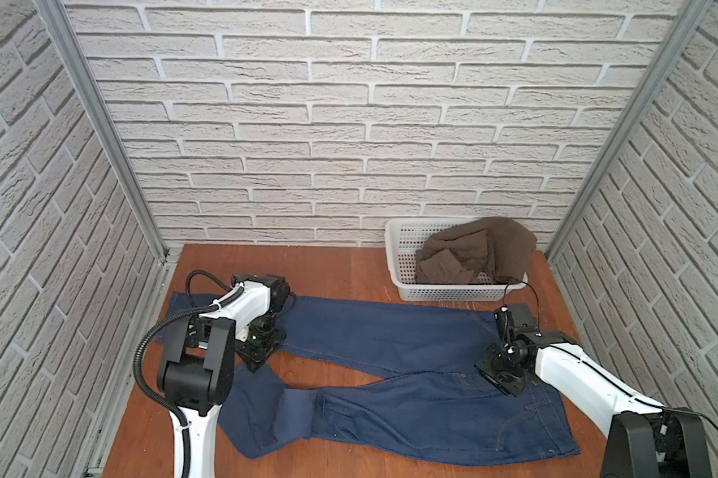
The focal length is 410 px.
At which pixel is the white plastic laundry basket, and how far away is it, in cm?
(405, 237), 123.1 cm
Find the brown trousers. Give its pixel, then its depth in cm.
(487, 250), 113.0 cm
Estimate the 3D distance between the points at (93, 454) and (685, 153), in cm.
137.8
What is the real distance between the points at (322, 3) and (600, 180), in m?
0.798
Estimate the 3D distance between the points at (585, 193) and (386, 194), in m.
0.526
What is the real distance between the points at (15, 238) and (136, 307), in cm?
46.6
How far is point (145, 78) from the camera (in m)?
0.888
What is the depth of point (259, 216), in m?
1.196
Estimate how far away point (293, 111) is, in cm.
94.7
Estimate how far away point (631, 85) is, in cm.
90.8
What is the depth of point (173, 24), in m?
0.806
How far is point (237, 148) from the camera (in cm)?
102.0
